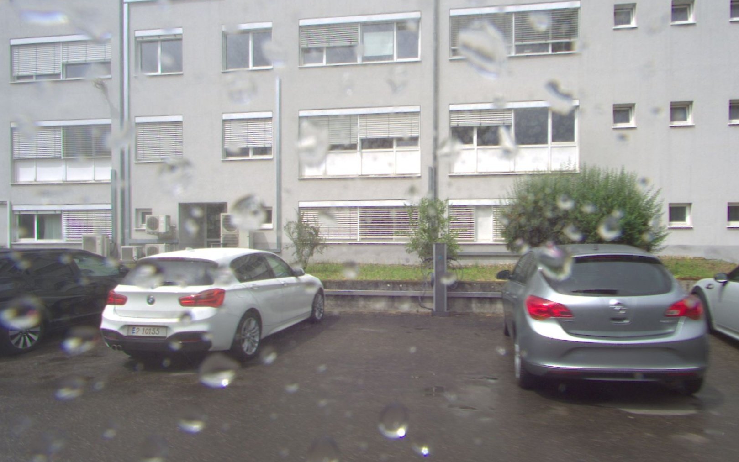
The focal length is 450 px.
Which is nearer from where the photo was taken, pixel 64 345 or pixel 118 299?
pixel 118 299

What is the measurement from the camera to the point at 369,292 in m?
9.82

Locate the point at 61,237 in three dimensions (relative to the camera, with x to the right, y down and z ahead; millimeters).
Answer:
(-12009, 246, 18293)

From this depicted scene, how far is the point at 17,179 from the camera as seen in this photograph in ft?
59.8

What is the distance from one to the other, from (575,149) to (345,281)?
9233 mm

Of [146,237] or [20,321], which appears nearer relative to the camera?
[20,321]

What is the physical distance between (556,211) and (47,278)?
9604 millimetres

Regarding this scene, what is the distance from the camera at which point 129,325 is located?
5.43m

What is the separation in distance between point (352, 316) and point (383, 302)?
93 centimetres

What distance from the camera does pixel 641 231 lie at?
9.56m

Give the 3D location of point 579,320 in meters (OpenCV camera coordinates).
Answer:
(1.97, 0.80, 4.06)

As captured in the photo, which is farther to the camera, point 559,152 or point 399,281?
point 559,152

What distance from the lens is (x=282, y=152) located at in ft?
53.2

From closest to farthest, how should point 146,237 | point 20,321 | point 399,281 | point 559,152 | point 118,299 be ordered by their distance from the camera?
1. point 118,299
2. point 20,321
3. point 399,281
4. point 559,152
5. point 146,237

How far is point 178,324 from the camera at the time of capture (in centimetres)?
530

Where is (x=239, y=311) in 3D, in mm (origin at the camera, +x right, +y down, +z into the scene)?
(-1628, 975, 5718)

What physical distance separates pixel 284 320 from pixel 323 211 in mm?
9103

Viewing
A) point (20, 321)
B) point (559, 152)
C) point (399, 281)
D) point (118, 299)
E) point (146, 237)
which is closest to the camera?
point (118, 299)

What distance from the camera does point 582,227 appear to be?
31.1ft

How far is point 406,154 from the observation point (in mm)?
15506

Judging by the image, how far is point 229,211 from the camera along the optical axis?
16.5m

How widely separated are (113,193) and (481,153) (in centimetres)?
1361

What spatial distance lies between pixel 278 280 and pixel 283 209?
942cm
